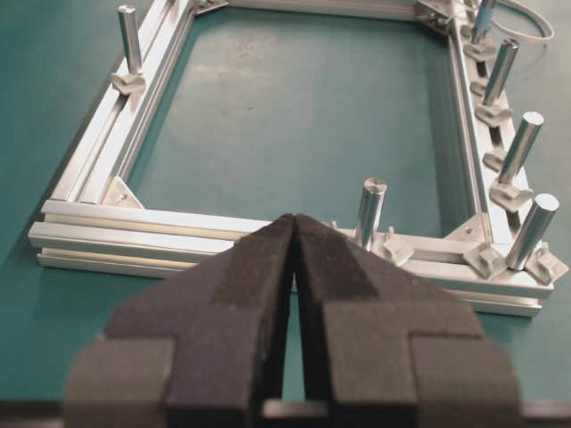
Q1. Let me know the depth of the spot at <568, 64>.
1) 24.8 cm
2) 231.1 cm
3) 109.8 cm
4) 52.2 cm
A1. 4

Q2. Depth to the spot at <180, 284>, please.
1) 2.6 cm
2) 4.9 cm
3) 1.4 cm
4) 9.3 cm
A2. 4

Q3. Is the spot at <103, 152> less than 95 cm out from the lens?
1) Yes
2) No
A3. 1

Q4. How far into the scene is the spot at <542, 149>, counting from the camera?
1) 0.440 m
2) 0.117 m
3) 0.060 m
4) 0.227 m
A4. 1

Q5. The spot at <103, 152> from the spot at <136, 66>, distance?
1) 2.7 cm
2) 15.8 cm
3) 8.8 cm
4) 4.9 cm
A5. 3

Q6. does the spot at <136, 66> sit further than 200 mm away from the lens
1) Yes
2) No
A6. 1

